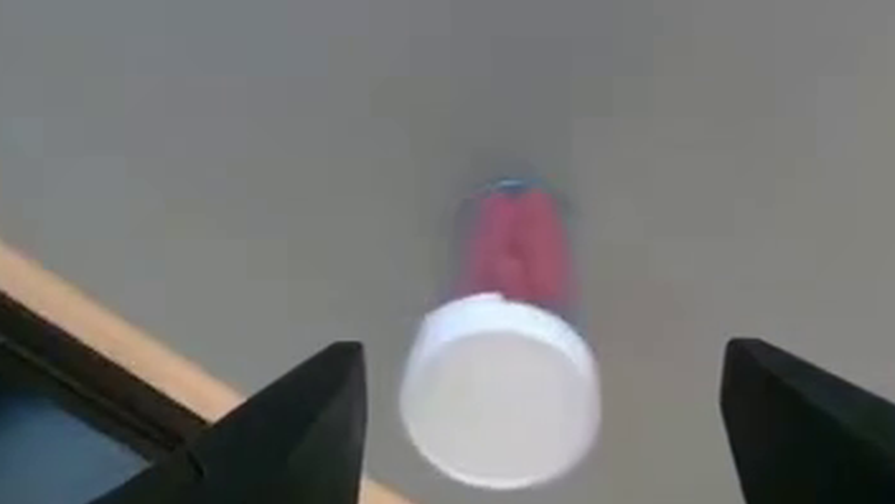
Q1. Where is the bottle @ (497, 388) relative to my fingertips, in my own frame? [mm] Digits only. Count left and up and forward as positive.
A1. [8, 2, -3]

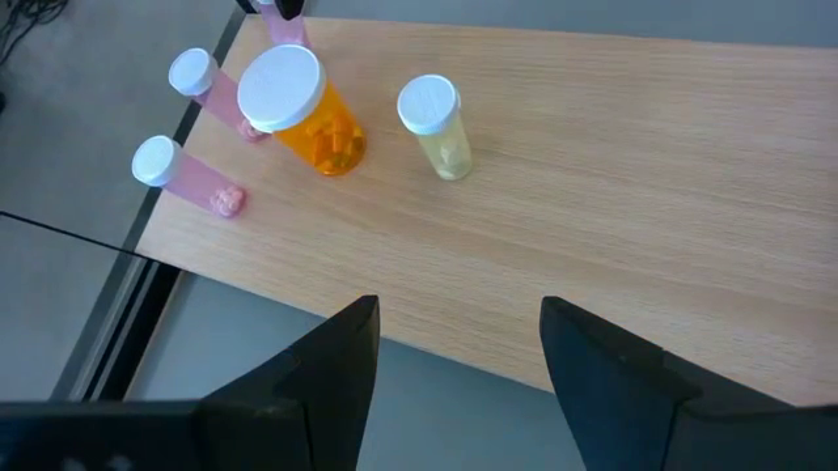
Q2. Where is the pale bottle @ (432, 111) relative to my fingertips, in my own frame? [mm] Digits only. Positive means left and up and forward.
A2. [6, 45, 91]

